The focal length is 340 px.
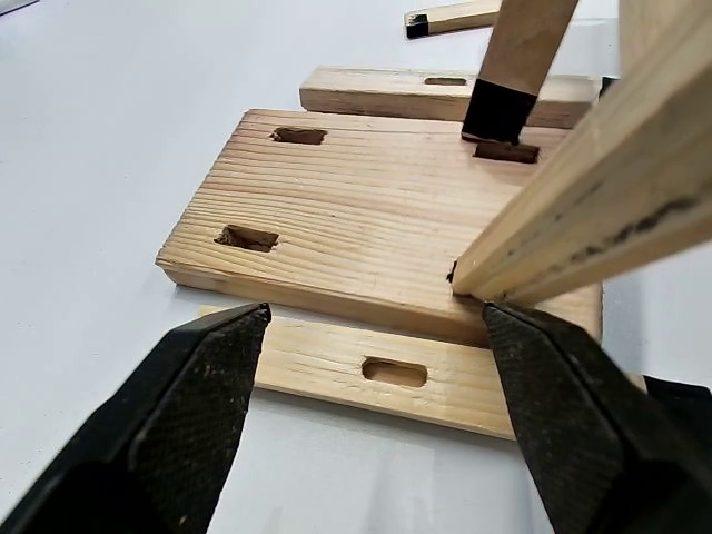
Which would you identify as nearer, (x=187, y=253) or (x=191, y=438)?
(x=191, y=438)

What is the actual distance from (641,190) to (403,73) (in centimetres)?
22.6

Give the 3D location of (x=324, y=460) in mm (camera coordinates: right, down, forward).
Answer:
(-19, 78, 153)

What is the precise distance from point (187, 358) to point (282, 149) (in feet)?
0.602

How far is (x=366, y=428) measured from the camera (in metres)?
0.156

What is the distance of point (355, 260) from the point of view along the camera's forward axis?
0.165 meters

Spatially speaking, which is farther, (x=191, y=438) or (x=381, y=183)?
(x=381, y=183)

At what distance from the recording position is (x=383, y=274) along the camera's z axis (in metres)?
0.159

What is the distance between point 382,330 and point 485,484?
7.9 centimetres

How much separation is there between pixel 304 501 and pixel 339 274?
3.97 inches

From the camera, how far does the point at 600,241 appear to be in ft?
0.238

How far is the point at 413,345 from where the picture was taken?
5.81 inches

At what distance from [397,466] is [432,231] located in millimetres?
110

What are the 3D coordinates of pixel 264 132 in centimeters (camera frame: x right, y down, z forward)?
(-6.7, -10.4, 22.5)

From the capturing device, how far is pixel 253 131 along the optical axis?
227mm

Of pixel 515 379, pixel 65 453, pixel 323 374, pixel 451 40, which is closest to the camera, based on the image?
pixel 65 453

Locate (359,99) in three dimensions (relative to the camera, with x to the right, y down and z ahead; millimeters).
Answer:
(-4, -133, 238)

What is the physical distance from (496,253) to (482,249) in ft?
0.034

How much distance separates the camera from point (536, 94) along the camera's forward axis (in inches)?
7.07

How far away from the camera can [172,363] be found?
0.061 m

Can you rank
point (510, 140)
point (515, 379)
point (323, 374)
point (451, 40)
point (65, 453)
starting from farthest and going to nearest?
point (451, 40)
point (510, 140)
point (323, 374)
point (515, 379)
point (65, 453)

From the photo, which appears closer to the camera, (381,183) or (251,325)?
(251,325)

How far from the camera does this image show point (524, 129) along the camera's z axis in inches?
8.19
